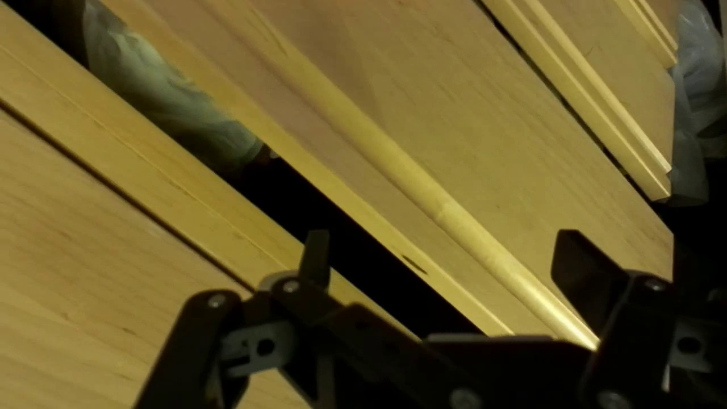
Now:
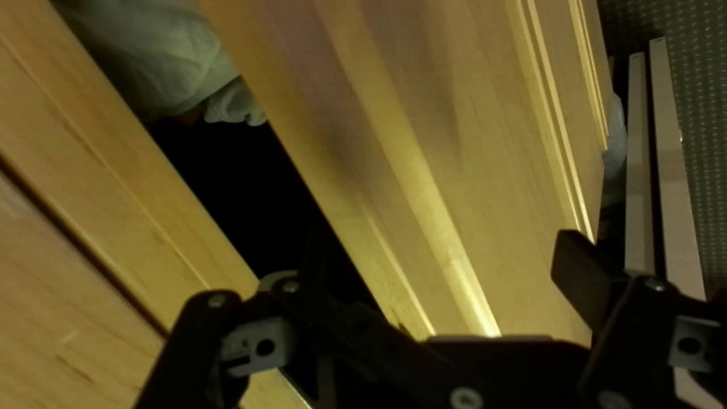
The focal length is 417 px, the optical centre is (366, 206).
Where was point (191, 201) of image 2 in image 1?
[253, 209]
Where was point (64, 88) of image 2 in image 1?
[165, 162]
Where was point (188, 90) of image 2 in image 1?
[250, 140]
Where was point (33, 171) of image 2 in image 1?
[161, 211]
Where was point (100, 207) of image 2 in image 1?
[200, 224]
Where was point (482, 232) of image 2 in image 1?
[473, 177]
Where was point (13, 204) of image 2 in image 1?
[156, 231]
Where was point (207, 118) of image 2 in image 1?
[271, 156]
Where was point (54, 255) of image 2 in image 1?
[182, 255]
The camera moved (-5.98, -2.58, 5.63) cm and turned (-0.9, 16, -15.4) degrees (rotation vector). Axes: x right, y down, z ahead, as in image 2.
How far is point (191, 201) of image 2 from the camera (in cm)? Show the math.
Same point in image 1: (253, 209)
Lens distortion: small
Without the rotation = (253, 209) rotated by (0.9, -16, 15.4) degrees = (120, 152)
Shift in x = 120 - 191 = -71 px
Pixels from centre = 120 - 366 = -246 px
Depth = (focal length * move right - pixels from centre * move ahead) / shift = (417 * (-5.98) - (-246) * 5.63) / (-71) = (-2493.66 - (-1384.98)) / (-71) = -1108.68 / (-71) = 15.6 cm
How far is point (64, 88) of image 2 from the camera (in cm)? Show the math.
Same point in image 1: (165, 162)
Lens distortion: small
Without the rotation = (165, 162) rotated by (0.9, -16, 15.4) degrees = (21, 66)
Shift in x = 21 - 64 = -43 px
Pixels from centre = 21 - 366 = -345 px
Depth = (focal length * move right - pixels from centre * move ahead) / shift = (417 * (-5.98) - (-345) * 5.63) / (-43) = (-2493.66 - (-1942.35)) / (-43) = -551.31 / (-43) = 12.8 cm
